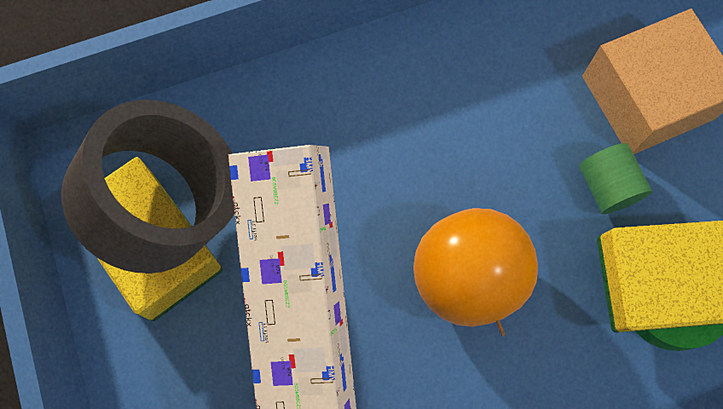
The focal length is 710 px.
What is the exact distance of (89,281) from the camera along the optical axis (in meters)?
0.51

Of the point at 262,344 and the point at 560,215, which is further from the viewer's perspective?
the point at 560,215

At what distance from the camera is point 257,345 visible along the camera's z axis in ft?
1.23

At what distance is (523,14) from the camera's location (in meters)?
0.56

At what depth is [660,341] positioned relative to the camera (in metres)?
0.47

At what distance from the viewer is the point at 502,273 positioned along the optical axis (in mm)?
425

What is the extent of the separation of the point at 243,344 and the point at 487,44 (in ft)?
0.97

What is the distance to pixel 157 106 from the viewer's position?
441 millimetres

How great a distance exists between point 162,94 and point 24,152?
0.358 ft

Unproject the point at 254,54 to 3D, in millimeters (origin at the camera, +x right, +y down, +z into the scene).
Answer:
(-83, -116, 550)

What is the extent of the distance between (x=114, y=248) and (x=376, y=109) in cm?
22.4

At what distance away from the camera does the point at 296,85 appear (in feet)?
1.80

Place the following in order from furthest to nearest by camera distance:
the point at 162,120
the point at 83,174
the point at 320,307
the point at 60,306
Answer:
the point at 60,306, the point at 162,120, the point at 83,174, the point at 320,307

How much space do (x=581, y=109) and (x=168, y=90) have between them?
1.042 feet

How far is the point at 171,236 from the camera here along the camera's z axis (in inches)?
16.12

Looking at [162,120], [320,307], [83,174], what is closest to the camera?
[320,307]

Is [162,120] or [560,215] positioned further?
[560,215]

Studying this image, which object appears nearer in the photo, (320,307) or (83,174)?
(320,307)

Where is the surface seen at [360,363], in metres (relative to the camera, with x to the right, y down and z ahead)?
(-0.001, 0.109, 0.485)

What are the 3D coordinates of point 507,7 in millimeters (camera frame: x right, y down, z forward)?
(117, -158, 566)

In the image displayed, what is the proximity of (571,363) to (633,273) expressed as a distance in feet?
0.26

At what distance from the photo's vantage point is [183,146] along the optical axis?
18.35 inches

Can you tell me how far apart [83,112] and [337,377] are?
0.31 metres
